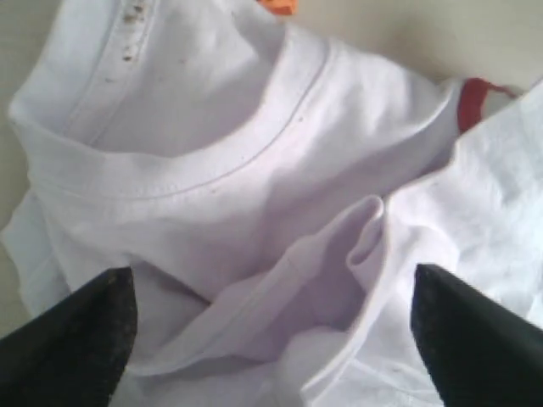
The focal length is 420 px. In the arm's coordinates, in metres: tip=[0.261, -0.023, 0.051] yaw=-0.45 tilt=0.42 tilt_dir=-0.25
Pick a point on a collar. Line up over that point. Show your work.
Collar: pixel (211, 170)
Going straight down, the gripper lands at: (228, 241)
Error right in the picture ≈ -0.008 m
Error up in the picture ≈ 0.030 m
Picture right, in the arm's axes = (cos(yaw), sin(yaw)) = (cos(-0.45), sin(-0.45)) = (0.900, -0.435)
Picture up, in the arm's axes = (-sin(yaw), cos(yaw)) = (0.435, 0.900)
Move = error right × picture right + error up × picture up = -0.008 × (0.900, -0.435) + 0.030 × (0.435, 0.900) = (0.006, 0.030) m
New position = tip + move = (0.261, -0.023) + (0.006, 0.030) = (0.267, 0.007) m
Distance to move = √(0.006² + 0.030²) = 0.031 m
Lined up to begin with (within 0.02 m)? 0.031 ≥ 0.02, so no
